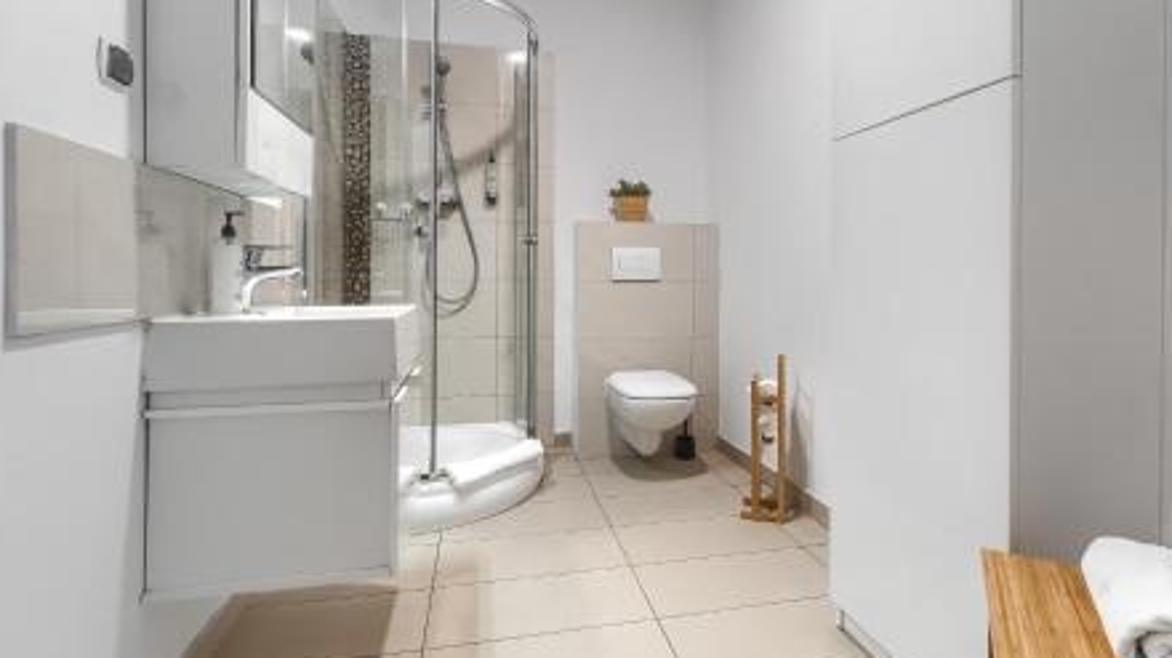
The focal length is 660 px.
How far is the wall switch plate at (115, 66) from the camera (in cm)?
119.8
